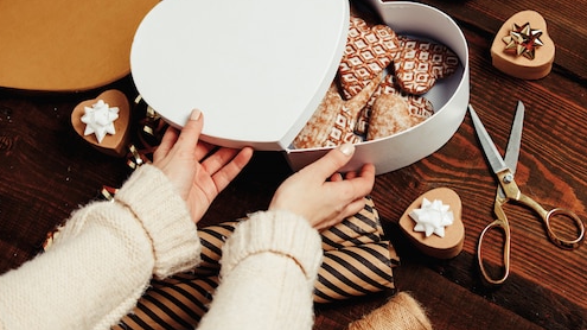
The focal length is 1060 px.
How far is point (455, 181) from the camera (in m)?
1.159
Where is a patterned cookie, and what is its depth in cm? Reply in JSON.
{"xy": [365, 55], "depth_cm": 114.9}
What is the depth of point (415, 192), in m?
1.162
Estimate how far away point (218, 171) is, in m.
1.122
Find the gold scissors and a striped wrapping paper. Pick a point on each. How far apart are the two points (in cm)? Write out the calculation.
Gold scissors: pixel (516, 196), depth ≈ 113.7 cm
Striped wrapping paper: pixel (197, 285), depth ≈ 110.0 cm
Difference across the image ≈ 34.7 cm
Depth difference = 113.7 - 110.0 = 3.7 cm
Total distance = √(difference across the image² + depth difference²) = √(34.7² + 3.7²) = 34.9 cm
